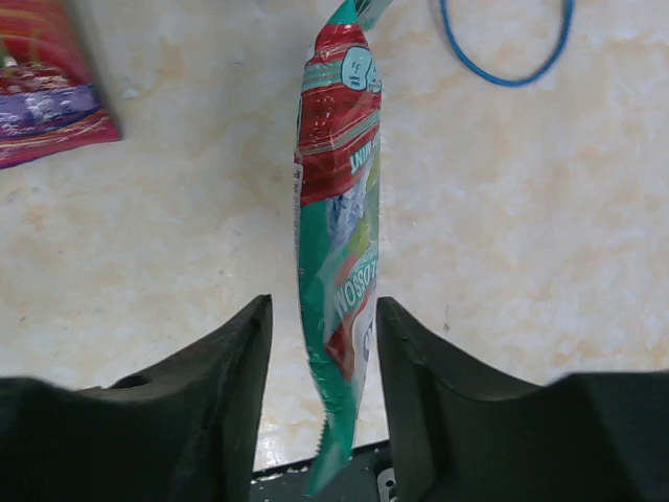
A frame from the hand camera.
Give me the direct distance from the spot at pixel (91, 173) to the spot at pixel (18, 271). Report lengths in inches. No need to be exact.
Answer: 3 inches.
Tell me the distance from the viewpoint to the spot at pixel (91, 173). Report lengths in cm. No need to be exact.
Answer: 22 centimeters.
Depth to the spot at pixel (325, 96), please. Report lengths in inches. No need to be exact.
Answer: 5 inches.
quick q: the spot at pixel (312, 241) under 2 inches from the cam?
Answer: No.
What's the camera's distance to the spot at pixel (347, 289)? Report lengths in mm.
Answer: 128 millimeters.
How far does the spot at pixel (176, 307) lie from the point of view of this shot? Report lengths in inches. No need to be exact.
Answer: 10 inches.
